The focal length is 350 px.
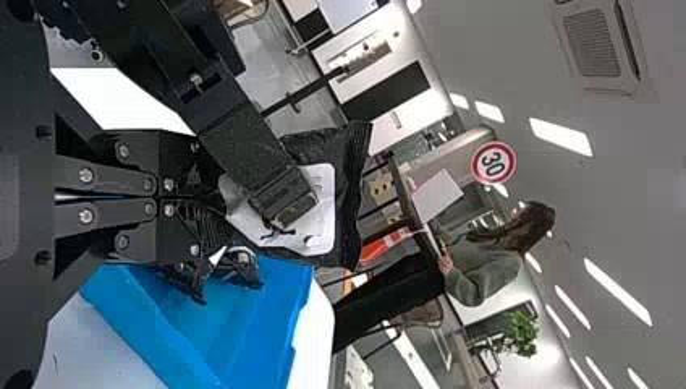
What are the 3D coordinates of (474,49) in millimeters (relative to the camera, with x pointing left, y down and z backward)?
(-1759, -1989, -4839)

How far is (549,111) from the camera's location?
3835 mm

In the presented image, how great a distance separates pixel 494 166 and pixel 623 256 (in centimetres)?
182.2

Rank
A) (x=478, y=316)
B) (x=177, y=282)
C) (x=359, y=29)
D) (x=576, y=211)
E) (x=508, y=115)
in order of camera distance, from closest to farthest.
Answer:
(x=177, y=282), (x=576, y=211), (x=508, y=115), (x=359, y=29), (x=478, y=316)

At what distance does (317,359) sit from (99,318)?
396 mm

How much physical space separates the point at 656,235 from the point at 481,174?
159.5cm

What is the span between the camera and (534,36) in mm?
3374

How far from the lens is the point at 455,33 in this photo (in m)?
5.199

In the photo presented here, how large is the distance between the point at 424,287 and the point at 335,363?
0.958m

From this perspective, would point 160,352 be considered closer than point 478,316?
Yes

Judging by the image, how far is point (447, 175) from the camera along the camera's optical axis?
1866 millimetres

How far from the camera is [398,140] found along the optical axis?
7171 mm

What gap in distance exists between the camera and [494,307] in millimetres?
7534

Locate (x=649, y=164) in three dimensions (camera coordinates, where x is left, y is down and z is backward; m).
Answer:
(-2.401, -0.227, -2.767)

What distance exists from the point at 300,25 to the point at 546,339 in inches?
302.69

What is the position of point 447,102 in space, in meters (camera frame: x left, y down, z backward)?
(-1.974, -1.788, -6.954)

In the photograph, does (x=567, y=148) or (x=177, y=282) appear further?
(x=567, y=148)

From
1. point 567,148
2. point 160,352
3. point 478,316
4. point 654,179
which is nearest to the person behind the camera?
point 160,352

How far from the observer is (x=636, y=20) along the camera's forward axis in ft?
7.222

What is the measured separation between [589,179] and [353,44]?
4564 millimetres

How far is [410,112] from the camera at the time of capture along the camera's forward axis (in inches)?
275.72

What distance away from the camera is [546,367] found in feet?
22.619

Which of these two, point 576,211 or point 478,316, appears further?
point 478,316
